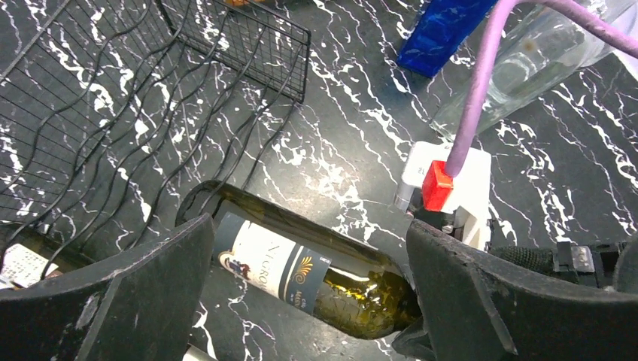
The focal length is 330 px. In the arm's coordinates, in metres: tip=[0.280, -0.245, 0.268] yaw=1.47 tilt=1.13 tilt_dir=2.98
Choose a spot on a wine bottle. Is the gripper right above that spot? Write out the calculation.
Wine bottle: pixel (326, 274)
Where the gripper would land: (292, 242)
Offset right in the picture: about 0.027 m
Offset up in the picture: about -0.025 m
Picture right, in the arm's axes = (cos(yaw), sin(yaw)) = (cos(1.47), sin(1.47)) = (0.101, 0.995)
Picture up, in the arm's axes = (-sin(yaw), cos(yaw)) = (-0.995, 0.101)
Move = offset right * picture right + offset up * picture up = 0.027 * (0.101, 0.995) + (-0.025) * (-0.995, 0.101) = (0.028, 0.024) m
Goal = tip + move = (0.280, -0.245) + (0.028, 0.024) = (0.308, -0.221) m
Length of the move = sqrt(0.028^2 + 0.024^2) = 0.037 m
Lined up (within 0.02 m)? 0.037 >= 0.02, so no
